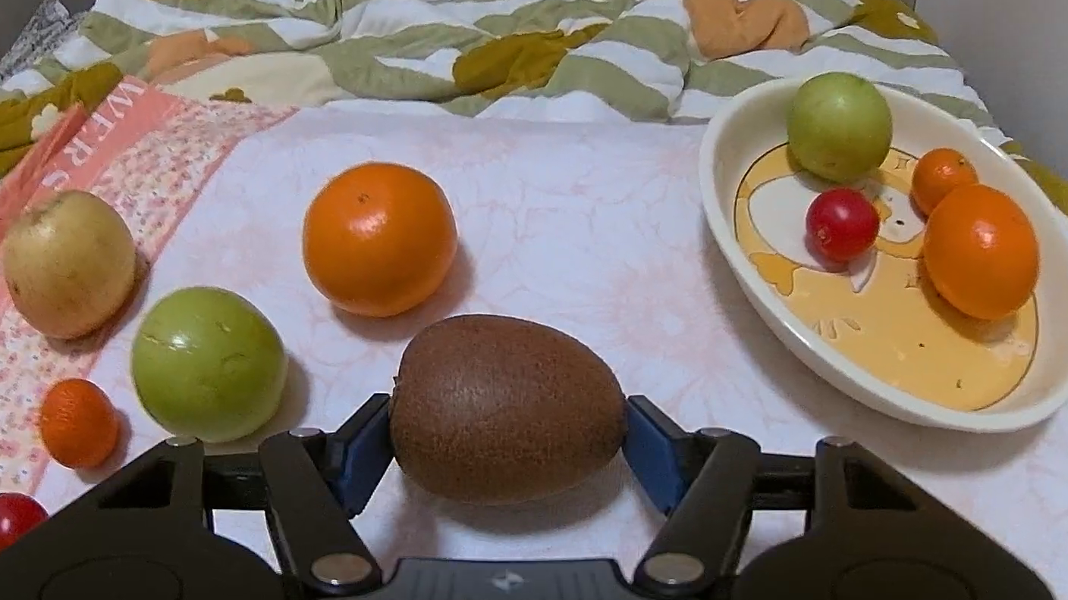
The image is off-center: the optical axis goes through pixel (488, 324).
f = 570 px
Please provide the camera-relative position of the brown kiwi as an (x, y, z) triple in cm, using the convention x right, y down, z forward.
[0.0, 2.9, 11.8]

